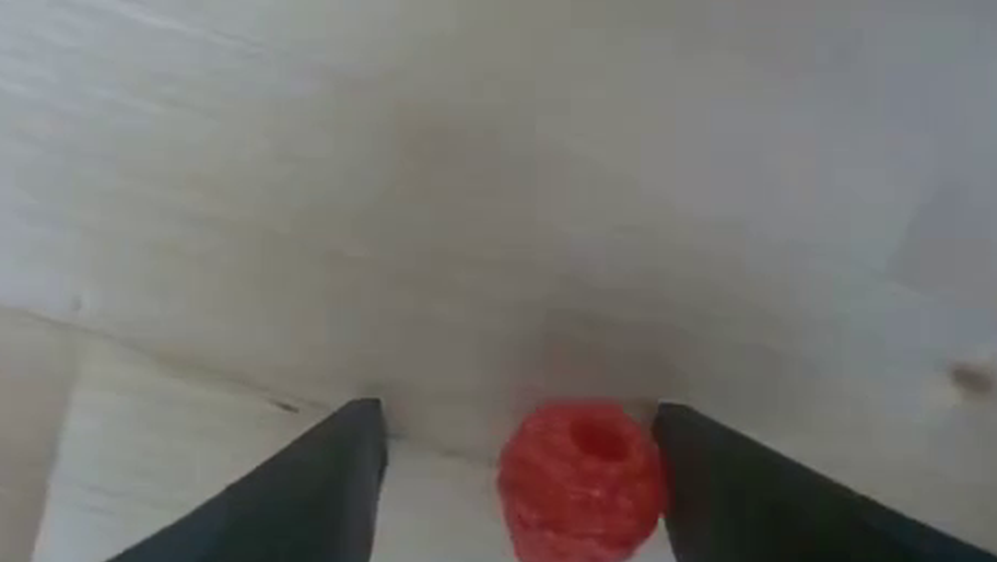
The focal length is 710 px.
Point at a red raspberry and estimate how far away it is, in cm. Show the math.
Pixel: (584, 495)
Endpoints: (508, 522), (655, 449)
Span in the image = sqrt((655 - 508)^2 + (522 - 449)^2) = 164 px
Physical span: about 2.1 cm
Depth = focal length * physical span / span in the image = 710 * 2.1 / 164 = 9.1 cm
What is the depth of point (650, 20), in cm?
9.4
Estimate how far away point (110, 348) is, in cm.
10.1
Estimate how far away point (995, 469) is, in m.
0.11
